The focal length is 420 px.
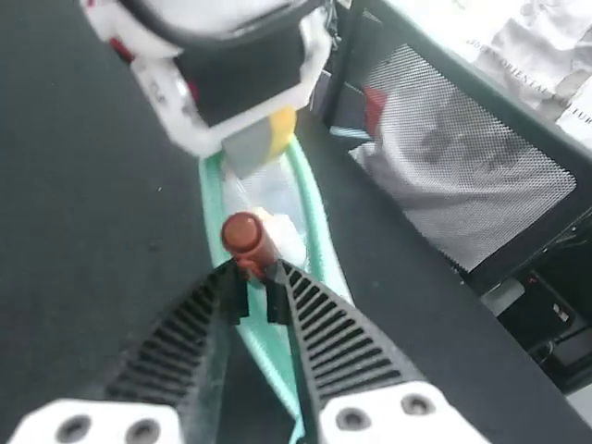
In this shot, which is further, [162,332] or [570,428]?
[570,428]

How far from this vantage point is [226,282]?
0.116 m

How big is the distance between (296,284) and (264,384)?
0.156 m

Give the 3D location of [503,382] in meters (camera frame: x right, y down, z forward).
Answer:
(0.168, 0.134, 0.350)

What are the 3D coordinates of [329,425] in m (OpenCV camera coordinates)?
(0.005, 0.036, 0.074)

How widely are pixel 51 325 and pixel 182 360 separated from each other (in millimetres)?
158

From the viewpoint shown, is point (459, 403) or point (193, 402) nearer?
point (193, 402)

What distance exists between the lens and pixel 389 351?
0.091 m

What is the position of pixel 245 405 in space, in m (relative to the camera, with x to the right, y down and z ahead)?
(-0.032, 0.104, 0.236)

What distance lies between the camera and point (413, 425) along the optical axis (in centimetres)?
7.3

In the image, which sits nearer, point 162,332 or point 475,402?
point 162,332

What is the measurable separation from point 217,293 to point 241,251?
2.1 cm

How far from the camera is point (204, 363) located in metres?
0.087

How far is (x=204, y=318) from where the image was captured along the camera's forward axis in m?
0.099

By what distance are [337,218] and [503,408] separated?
0.678 ft

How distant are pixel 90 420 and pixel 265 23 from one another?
94mm

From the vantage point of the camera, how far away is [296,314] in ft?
0.344

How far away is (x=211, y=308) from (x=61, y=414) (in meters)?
0.039

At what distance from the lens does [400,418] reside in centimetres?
7.4

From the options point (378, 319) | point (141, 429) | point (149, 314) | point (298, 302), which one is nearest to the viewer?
point (141, 429)

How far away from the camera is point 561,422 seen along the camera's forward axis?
0.353 metres

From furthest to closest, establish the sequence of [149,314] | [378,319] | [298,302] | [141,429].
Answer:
[378,319], [149,314], [298,302], [141,429]

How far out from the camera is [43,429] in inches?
2.65
